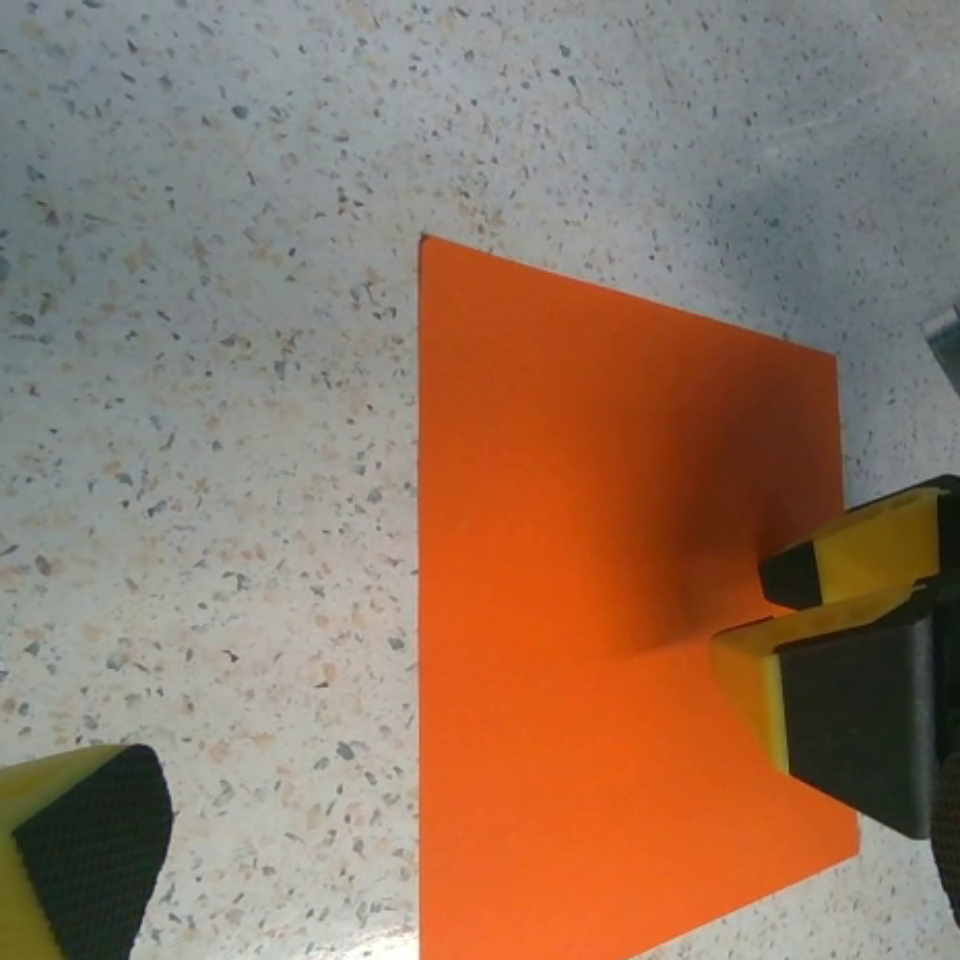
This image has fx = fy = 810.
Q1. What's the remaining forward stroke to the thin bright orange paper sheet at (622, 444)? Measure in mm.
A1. around 155mm

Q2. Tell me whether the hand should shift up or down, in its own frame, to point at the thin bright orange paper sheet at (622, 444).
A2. down

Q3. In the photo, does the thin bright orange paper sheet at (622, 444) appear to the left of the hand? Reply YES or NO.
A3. NO

